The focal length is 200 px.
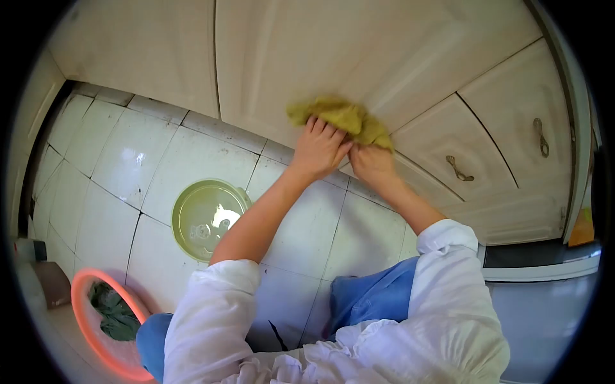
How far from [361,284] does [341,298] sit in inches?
4.68

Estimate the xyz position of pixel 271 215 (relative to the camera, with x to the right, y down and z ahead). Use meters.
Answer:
(-0.055, 0.031, 0.303)

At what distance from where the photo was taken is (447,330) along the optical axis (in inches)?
4.61

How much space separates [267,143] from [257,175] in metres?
0.109

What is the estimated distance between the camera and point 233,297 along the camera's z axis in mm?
218

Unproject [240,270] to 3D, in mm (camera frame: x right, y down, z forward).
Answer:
(-91, 104, 249)

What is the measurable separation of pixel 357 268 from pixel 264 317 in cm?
33.7

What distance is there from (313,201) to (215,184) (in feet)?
0.971

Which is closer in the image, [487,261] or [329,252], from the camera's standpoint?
[329,252]

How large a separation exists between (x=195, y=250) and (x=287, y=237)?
0.859 feet

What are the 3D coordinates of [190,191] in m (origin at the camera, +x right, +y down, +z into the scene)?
(-0.284, -0.010, 0.421)

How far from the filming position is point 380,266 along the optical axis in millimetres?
632

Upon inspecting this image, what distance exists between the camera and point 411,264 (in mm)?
283

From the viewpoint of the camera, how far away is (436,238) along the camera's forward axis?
0.890 ft

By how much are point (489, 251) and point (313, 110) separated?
1333 millimetres

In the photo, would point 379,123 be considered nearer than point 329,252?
Yes

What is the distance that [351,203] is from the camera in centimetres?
63.7

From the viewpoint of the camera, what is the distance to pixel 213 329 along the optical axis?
0.170m

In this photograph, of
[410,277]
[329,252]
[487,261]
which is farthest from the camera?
[487,261]

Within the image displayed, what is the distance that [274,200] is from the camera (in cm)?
30.7

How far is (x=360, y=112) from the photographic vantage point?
11.49 inches

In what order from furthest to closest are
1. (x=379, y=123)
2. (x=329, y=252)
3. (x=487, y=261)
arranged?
(x=487, y=261) → (x=329, y=252) → (x=379, y=123)
